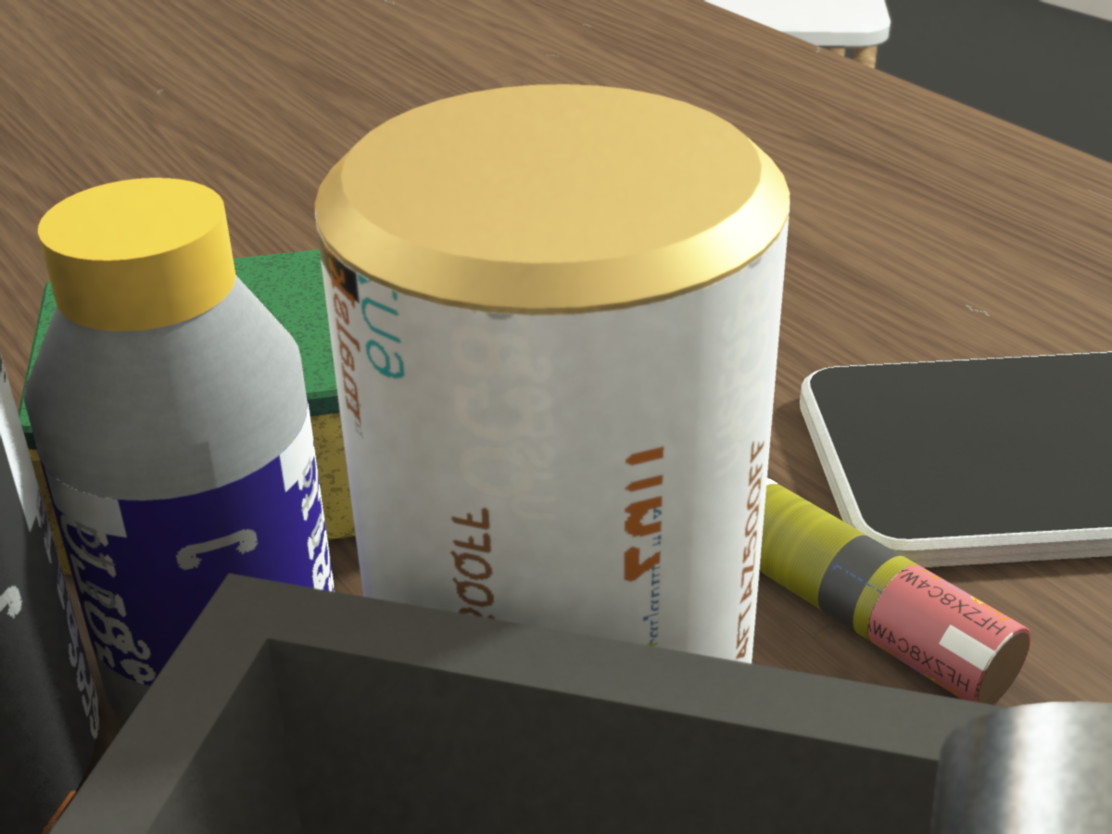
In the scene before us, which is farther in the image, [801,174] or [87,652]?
[801,174]

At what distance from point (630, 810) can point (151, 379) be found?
0.105m

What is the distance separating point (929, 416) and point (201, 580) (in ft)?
0.596

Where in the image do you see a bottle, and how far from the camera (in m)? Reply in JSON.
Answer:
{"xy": [166, 423], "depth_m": 0.232}

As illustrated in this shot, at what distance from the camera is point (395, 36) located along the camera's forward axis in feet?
1.944

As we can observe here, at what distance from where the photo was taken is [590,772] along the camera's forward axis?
18.5 centimetres

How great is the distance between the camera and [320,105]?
1.748 ft

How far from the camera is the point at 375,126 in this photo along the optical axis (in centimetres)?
51.5

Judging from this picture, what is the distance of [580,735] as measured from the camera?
182 mm

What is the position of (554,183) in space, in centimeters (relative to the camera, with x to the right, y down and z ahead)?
(0.0, -3.1, 19.1)

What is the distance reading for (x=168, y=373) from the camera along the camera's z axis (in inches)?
9.13

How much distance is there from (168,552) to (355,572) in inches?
2.85

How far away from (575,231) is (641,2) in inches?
18.59

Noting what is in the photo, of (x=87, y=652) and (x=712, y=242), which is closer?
(x=712, y=242)

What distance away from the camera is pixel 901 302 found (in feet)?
1.327

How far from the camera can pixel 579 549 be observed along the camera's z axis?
7.61 inches

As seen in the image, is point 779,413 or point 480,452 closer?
point 480,452

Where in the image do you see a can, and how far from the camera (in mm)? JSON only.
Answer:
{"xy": [559, 360], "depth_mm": 176}

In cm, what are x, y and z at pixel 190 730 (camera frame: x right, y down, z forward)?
(-4.5, 3.8, 17.4)
